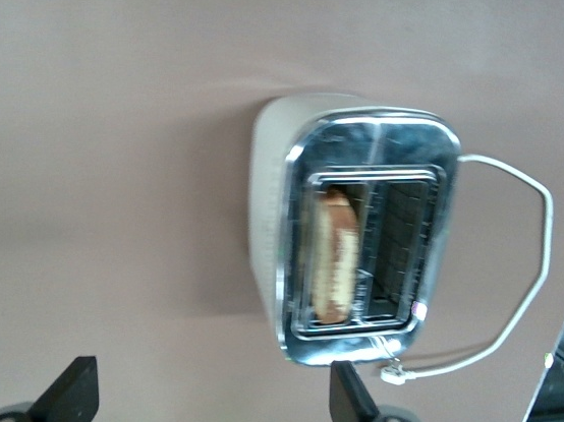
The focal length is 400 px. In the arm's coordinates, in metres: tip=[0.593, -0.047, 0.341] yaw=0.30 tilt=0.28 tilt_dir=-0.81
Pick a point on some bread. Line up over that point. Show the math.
Bread: at (337, 227)
Spot straight below the gripper: (195, 175)
Offset right in the image ≈ 0.100 m
Offset up in the image ≈ 0.006 m (measured parallel to the ground, though from here the point appears below the landing spot)
Image right, in the arm's axes = (cos(yaw), sin(yaw)) = (cos(0.30), sin(0.30)) = (0.955, 0.296)
Image up, in the arm's axes = (-sin(yaw), cos(yaw)) = (-0.296, 0.955)
Move = offset right × image right + offset up × image up = 0.100 × (0.955, 0.296) + 0.006 × (-0.296, 0.955) = (0.094, 0.035) m
Target = tip + move = (0.593, -0.047) + (0.094, 0.035) = (0.687, -0.012) m
Distance to move = √(0.094² + 0.035²) = 0.100 m
Lined up already (within 0.02 m)? 0.100 ≥ 0.02, so no
